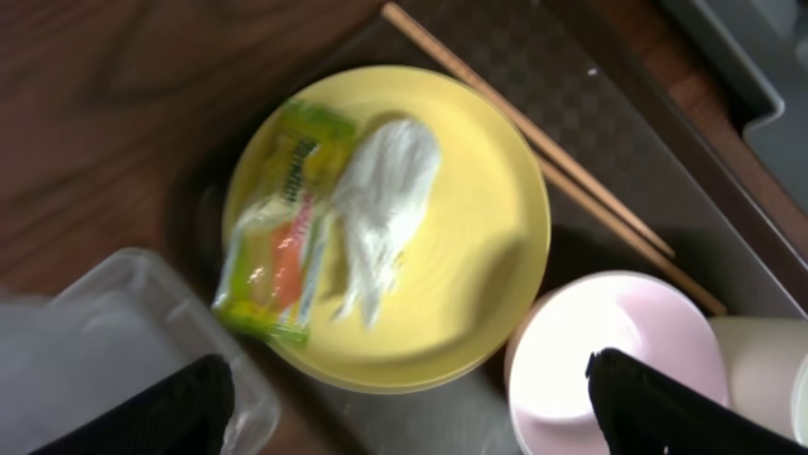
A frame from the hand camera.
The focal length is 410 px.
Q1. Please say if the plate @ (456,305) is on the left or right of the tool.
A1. Right.

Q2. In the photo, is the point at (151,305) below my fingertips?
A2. No.

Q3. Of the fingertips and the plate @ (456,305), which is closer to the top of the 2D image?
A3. The plate @ (456,305).

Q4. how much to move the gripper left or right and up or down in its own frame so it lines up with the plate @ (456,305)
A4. Right: 1.2 inches / down: 3.2 inches.

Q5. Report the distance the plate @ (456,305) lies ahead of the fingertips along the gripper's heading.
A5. 5.3 inches.

